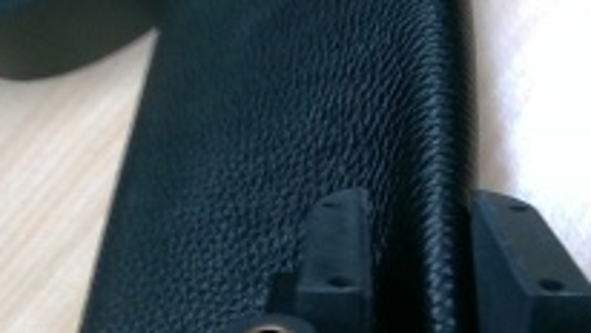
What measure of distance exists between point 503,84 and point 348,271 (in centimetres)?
9.1

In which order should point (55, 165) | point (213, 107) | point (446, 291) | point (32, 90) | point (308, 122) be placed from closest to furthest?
point (446, 291), point (308, 122), point (213, 107), point (55, 165), point (32, 90)

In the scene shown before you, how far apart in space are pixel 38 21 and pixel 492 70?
151 mm

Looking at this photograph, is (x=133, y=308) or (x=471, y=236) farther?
(x=133, y=308)

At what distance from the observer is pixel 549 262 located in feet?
0.25

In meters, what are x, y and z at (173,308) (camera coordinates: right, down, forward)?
(-0.023, 0.027, 0.121)

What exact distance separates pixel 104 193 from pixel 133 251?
57 millimetres

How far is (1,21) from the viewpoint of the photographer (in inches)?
8.68

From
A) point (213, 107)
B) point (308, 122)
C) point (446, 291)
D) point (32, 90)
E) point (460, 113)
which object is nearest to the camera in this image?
point (446, 291)

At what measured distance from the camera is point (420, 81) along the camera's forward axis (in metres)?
0.13

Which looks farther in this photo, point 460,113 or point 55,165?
point 55,165

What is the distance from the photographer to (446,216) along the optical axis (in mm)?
100

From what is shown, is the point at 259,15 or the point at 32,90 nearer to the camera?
the point at 259,15

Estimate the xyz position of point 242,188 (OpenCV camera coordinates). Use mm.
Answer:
(-11, 5, 136)

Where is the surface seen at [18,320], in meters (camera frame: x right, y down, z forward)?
(-0.077, 0.043, 0.179)

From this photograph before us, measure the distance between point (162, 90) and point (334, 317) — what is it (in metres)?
0.12

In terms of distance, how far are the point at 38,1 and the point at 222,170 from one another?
109 mm

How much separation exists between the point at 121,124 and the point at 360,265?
0.14 metres

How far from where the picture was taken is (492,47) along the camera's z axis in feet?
0.52

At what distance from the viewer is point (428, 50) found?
0.435ft

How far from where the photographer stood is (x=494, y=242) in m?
0.08

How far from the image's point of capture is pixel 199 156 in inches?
6.09

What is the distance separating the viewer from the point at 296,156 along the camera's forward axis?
134mm
